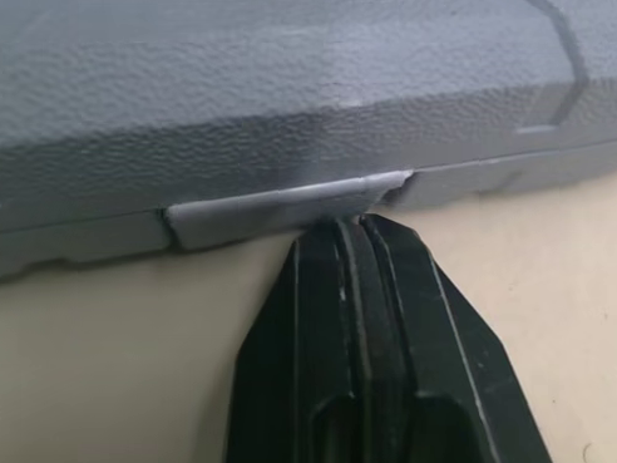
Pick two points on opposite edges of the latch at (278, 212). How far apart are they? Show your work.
Physical span ≈ 3.5 cm
Endpoints: (171, 229), (384, 196)
Span in pixels = √((384 − 171)² + (229 − 196)²) = 216 px
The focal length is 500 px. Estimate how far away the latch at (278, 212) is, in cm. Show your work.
Distance = focal length × physical span ÷ span in pixels = 500 × 3.5 ÷ 216 = 8.1 cm
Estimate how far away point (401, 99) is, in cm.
6.5
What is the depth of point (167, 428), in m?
0.080
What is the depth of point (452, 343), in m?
0.061
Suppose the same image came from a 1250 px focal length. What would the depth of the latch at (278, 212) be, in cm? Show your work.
Distance = focal length × physical span ÷ span in pixels = 1250 × 3.5 ÷ 216 = 20.3 cm
